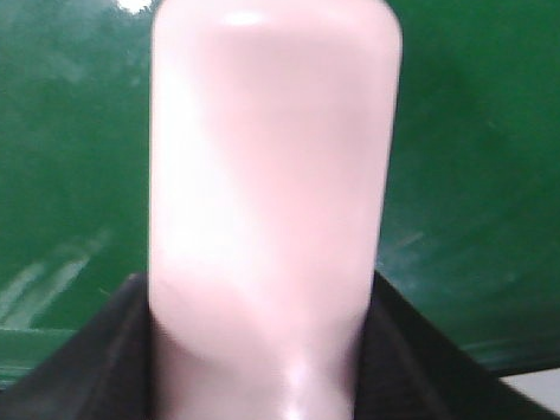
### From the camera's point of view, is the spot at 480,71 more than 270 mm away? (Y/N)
N

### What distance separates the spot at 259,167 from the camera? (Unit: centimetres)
Close to 9 cm.

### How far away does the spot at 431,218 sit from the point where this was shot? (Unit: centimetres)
The spot at 431,218 sits about 23 cm away.

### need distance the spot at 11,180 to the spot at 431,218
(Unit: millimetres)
The distance is about 164 mm.

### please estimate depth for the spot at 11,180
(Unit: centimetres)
22 cm or so.

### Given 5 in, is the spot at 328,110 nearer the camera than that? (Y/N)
Y

